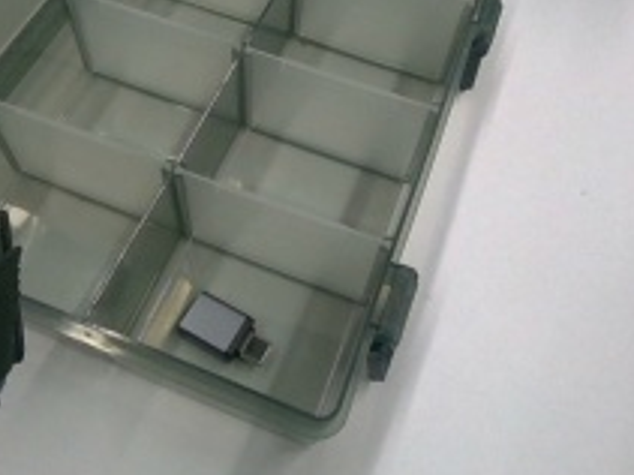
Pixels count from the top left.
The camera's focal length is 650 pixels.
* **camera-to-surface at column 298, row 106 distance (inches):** 8.4
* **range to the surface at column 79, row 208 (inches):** 8.4
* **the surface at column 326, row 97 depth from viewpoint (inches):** 8.1
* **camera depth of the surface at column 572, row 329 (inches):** 8.4
